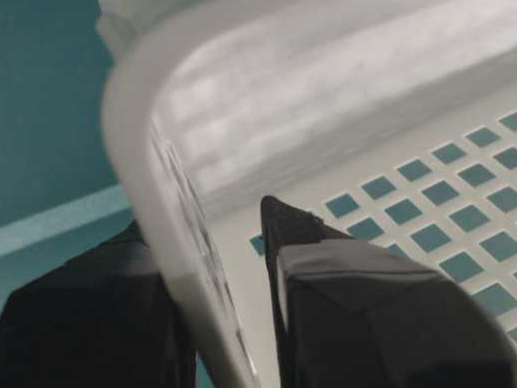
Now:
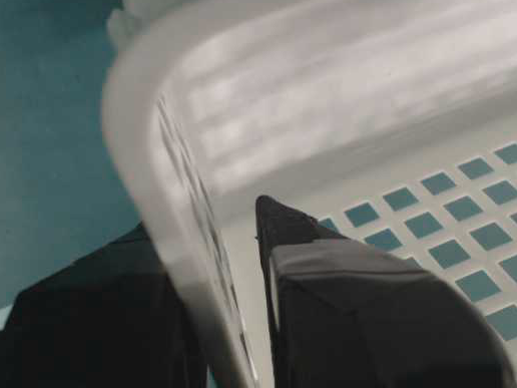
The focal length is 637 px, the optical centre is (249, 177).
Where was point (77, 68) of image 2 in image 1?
[51, 23]
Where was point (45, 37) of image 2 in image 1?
out of view
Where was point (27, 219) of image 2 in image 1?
[4, 153]
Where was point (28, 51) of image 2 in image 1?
[10, 6]
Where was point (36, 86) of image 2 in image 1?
[16, 36]
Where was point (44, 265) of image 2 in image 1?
[17, 196]
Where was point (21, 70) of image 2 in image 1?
[3, 22]
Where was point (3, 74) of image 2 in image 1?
out of view
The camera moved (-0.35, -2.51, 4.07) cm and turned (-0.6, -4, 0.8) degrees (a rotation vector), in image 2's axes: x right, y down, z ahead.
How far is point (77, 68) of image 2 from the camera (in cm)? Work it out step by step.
Match in image 1: (51, 23)
Lens distortion: small
Without the rotation = (51, 23) rotated by (0.6, 4, -0.8) degrees = (96, 21)
Disparity in y = 21 − 68 = -47 px
Pixels from centre = 21 − 177 = -156 px
Depth = (focal length × move down − pixels from centre × move ahead) / disparity = (637 × (-2.51) − (-156) × 4.07) / (-47) = (-1598.87 − (-634.92)) / (-47) = -963.95 / (-47) = 20.5 cm
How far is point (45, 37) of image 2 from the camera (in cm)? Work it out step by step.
Match in image 1: out of view, so can't triangulate
Estimated depth ≈ 19.5 cm
